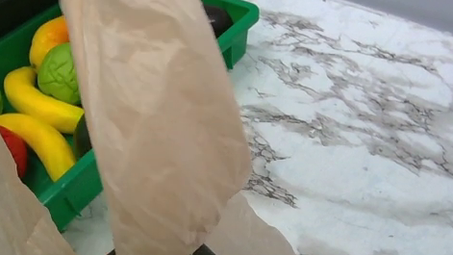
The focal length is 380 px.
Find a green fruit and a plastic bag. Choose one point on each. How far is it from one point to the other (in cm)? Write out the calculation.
Green fruit: at (58, 82), depth ≈ 41.2 cm
Plastic bag: at (168, 140), depth ≈ 7.9 cm
Difference across the image ≈ 15.8 cm
Depth difference = 41.2 − 7.9 = 33.3 cm
Distance = √(difference across the image² + depth difference²) = √(15.8² + 33.3²) = 36.9 cm
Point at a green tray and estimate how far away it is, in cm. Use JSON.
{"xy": [66, 195], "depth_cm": 32.4}
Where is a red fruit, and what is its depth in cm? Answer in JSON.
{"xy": [17, 146], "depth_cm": 37.2}
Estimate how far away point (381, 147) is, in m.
0.375
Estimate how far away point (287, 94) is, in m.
0.435
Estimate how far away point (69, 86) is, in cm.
41.5
